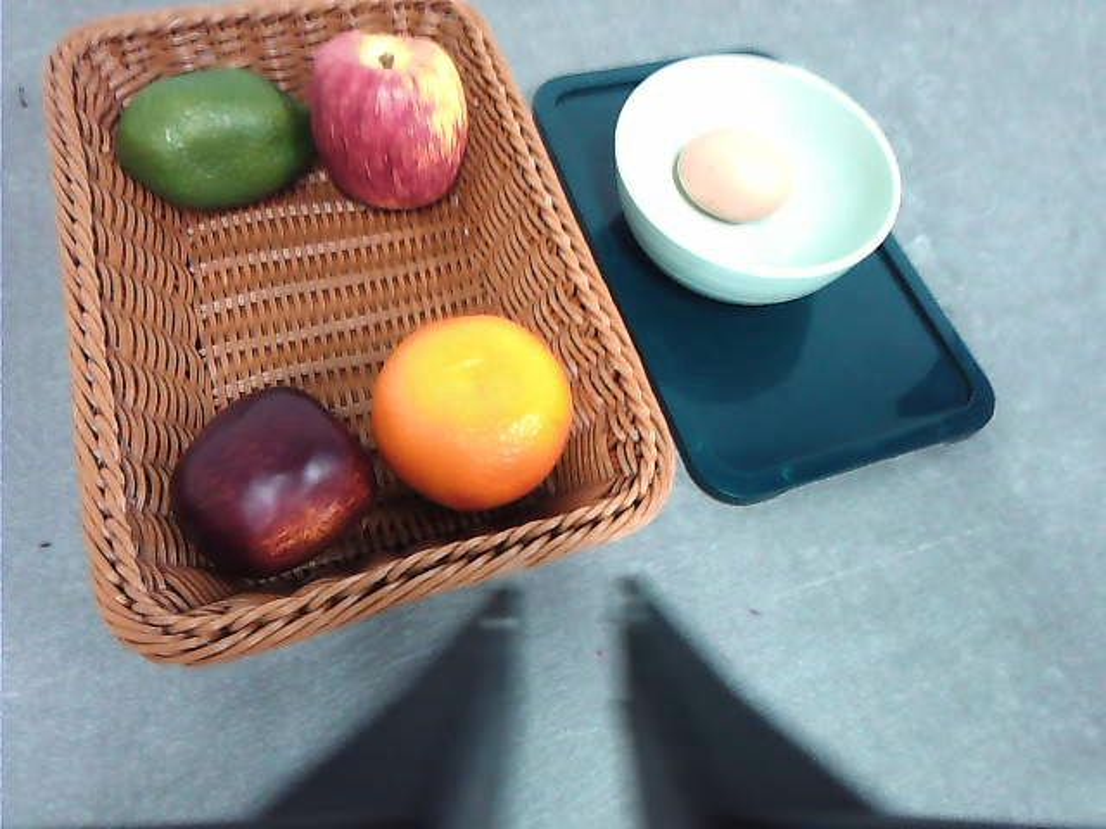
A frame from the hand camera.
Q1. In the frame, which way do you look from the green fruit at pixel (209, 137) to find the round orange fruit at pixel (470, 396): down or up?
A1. down

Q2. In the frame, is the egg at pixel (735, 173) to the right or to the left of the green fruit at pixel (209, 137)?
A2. right

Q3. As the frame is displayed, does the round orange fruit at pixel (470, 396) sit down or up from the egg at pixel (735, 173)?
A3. down

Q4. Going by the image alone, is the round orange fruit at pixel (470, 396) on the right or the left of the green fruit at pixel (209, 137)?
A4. right

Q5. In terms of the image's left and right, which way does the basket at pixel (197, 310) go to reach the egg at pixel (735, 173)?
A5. right

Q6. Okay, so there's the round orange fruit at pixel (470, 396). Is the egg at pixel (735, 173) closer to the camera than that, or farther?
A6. farther

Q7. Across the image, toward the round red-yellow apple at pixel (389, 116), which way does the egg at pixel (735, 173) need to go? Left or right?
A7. left

